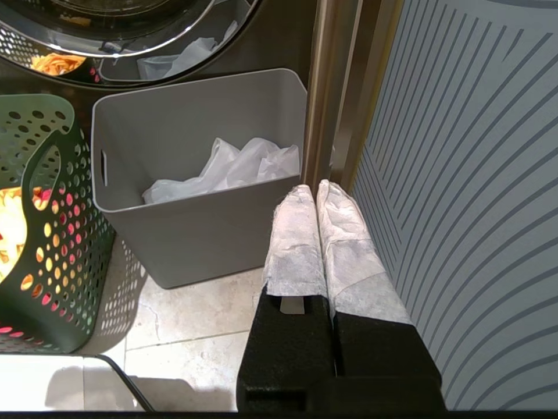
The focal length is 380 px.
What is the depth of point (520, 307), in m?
0.195
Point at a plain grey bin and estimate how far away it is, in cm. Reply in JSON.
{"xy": [196, 237], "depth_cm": 61.9}
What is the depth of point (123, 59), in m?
0.621
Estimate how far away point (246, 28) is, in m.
0.626
